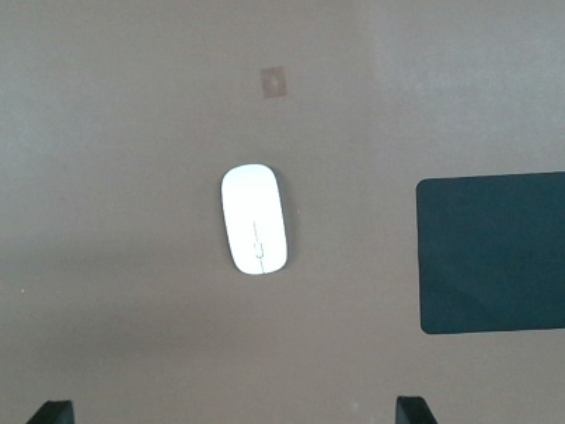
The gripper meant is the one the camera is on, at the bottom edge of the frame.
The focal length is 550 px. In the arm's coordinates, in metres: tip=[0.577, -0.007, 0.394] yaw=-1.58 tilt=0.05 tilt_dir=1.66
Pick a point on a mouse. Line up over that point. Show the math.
Mouse: at (250, 193)
Going straight down, the gripper lands at: (281, 228)
Gap right in the image: about -0.030 m
Gap up in the image: about 0.036 m
Image right, in the arm's axes = (cos(yaw), sin(yaw)) = (cos(-1.58), sin(-1.58)) = (-0.009, -1.000)
Image up, in the arm's axes = (-sin(yaw), cos(yaw)) = (1.000, -0.009)
Move = gap right * image right + gap up * image up = -0.030 * (-0.009, -1.000) + 0.036 * (1.000, -0.009) = (0.036, 0.030) m
Goal = tip + move = (0.577, -0.007) + (0.036, 0.030) = (0.613, 0.023) m
Length of the move = sqrt(0.036^2 + 0.030^2) = 0.047 m
Lined up to begin with (within 0.02 m)? 0.047 >= 0.02, so no
